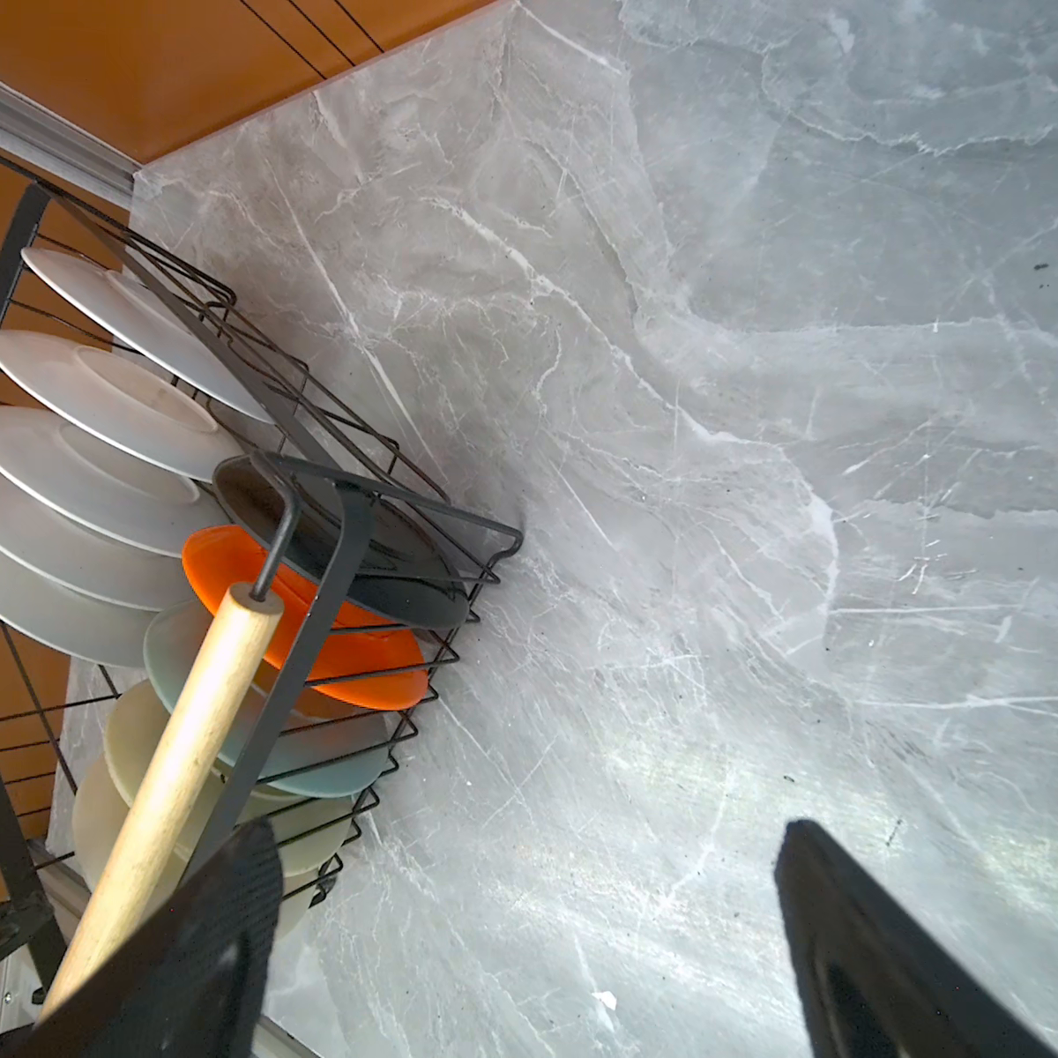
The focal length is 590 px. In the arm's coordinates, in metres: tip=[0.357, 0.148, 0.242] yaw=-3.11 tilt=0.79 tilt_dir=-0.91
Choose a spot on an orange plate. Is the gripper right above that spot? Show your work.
Orange plate: at (225, 556)
Where the gripper would land: (770, 685)
Offset right in the picture ≈ -0.231 m
Offset up in the picture ≈ 0.058 m
Picture right, in the arm's axes = (cos(yaw), sin(yaw)) = (cos(-3.11), sin(-3.11)) = (-1.000, -0.032)
Picture up, in the arm's axes = (-sin(yaw), cos(yaw)) = (0.032, -1.000)
Move = offset right × picture right + offset up × picture up = -0.231 × (-1.000, -0.032) + 0.058 × (0.032, -1.000) = (0.233, -0.051) m
Goal = tip + move = (0.357, 0.148) + (0.233, -0.051) = (0.590, 0.097) m
Distance to move = √(0.233² + (-0.051)²) = 0.239 m
Lined up (within 0.02 m)? 0.239 ≥ 0.02, so no
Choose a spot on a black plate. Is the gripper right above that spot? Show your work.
Black plate: at (425, 604)
Where the gripper would land: (770, 685)
Offset right in the picture ≈ -0.145 m
Offset up in the picture ≈ 0.037 m
Picture right, in the arm's axes = (cos(yaw), sin(yaw)) = (cos(-3.11), sin(-3.11)) = (-1.000, -0.032)
Picture up, in the arm's axes = (-sin(yaw), cos(yaw)) = (0.032, -1.000)
Move = offset right × picture right + offset up × picture up = -0.145 × (-1.000, -0.032) + 0.037 × (0.032, -1.000) = (0.146, -0.032) m
Goal = tip + move = (0.357, 0.148) + (0.146, -0.032) = (0.503, 0.116) m
Distance to move = √(0.146² + (-0.032)²) = 0.149 m
Lined up (within 0.02 m)? 0.149 ≥ 0.02, so no
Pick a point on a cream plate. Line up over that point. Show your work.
Cream plate: at (84, 626)
Where the gripper would land: (770, 685)
Offset right in the picture ≈ -0.426 m
Offset up in the picture ≈ 0.022 m
Picture right, in the arm's axes = (cos(yaw), sin(yaw)) = (cos(-3.11), sin(-3.11)) = (-1.000, -0.032)
Picture up, in the arm's axes = (-sin(yaw), cos(yaw)) = (0.032, -1.000)
Move = offset right × picture right + offset up × picture up = -0.426 × (-1.000, -0.032) + 0.022 × (0.032, -1.000) = (0.427, -0.008) m
Goal = tip + move = (0.357, 0.148) + (0.427, -0.008) = (0.784, 0.140) m
Distance to move = √(0.427² + (-0.008)²) = 0.427 m
Lined up to begin with (within 0.02 m)? 0.427 ≥ 0.02, so no
